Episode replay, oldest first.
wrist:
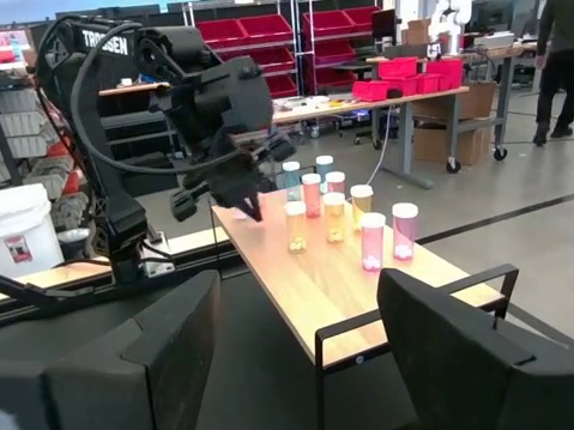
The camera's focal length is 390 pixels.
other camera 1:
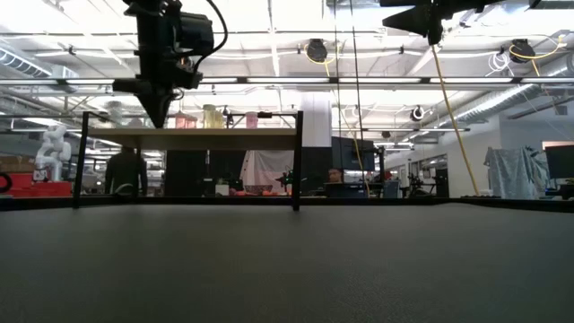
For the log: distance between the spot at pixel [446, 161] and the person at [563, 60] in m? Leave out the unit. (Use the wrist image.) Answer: 1.16
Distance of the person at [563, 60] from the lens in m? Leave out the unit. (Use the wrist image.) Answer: 3.26
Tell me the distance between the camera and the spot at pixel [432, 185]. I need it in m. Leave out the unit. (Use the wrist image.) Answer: 3.26
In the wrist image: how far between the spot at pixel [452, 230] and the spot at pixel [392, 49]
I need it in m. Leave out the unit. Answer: 1.65
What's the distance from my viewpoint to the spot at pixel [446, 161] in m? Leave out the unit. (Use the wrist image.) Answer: 3.53
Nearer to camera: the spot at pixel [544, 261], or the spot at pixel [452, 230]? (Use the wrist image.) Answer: spot at pixel [544, 261]
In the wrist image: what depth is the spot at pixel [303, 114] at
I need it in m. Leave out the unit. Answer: 2.62
